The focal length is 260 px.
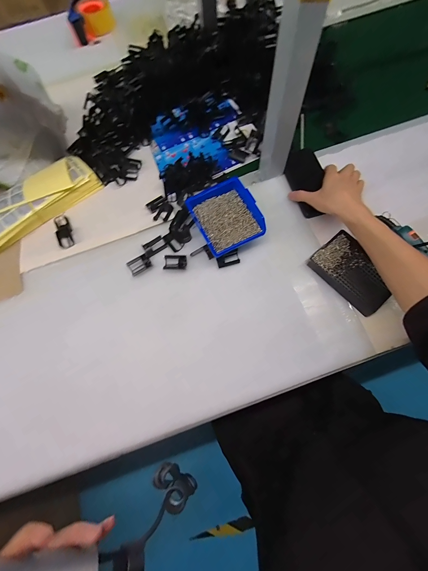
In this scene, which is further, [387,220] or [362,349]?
[387,220]

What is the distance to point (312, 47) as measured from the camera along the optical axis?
332 millimetres

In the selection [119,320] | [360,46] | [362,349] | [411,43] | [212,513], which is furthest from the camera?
[212,513]

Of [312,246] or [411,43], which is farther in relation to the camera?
[411,43]

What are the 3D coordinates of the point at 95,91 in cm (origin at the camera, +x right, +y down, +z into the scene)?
(-31.4, -51.4, 67.8)

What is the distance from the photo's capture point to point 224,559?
3.019 ft

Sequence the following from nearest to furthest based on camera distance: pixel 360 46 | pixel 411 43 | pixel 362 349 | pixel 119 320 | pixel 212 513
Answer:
pixel 362 349 < pixel 119 320 < pixel 411 43 < pixel 360 46 < pixel 212 513

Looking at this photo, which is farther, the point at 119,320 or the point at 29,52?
the point at 29,52

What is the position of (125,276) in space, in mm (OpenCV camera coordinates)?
(-171, -18, 495)

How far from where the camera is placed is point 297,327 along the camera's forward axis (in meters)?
0.447

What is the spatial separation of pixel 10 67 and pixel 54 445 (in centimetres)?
74.2

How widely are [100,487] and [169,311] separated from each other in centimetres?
82.9

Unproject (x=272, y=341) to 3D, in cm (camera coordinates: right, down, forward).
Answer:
(10.5, 9.9, 45.4)

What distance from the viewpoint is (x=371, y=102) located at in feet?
2.853

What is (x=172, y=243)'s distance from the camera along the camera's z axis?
1.682 ft

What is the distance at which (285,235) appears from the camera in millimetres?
519

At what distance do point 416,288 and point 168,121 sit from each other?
638 millimetres

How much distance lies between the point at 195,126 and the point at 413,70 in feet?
2.224

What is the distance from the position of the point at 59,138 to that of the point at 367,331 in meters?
0.772

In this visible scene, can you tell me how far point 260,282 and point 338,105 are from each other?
540 mm

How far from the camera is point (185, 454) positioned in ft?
3.499

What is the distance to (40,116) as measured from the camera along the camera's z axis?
0.546 meters

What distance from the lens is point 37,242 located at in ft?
1.760
